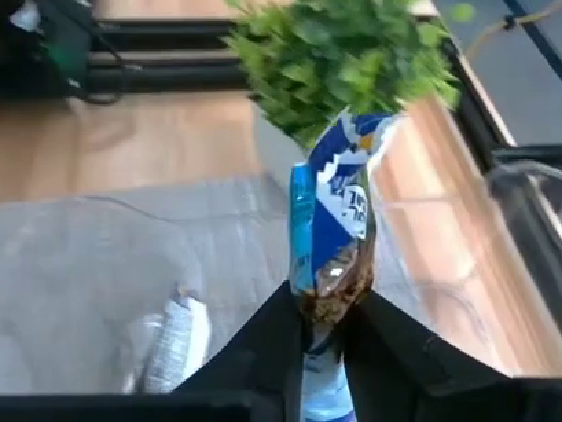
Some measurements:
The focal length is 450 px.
camera to the blue granola bar located at [333, 227] distance pls
Give it in centimeters. Round it.
=> ~8 cm
Tell me how far into the scene point [22, 268] sits, measured from the camera. Give it in centimeters. Round it.
=> ~28 cm
Estimate the distance between the camera and point [342, 58]. Give it in centimeters. Round it.
=> ~22 cm
If I drew a straight line from point [22, 268] to the blue granola bar located at [333, 227], how long would it be? Give it in centimeters. Round it.
=> ~26 cm
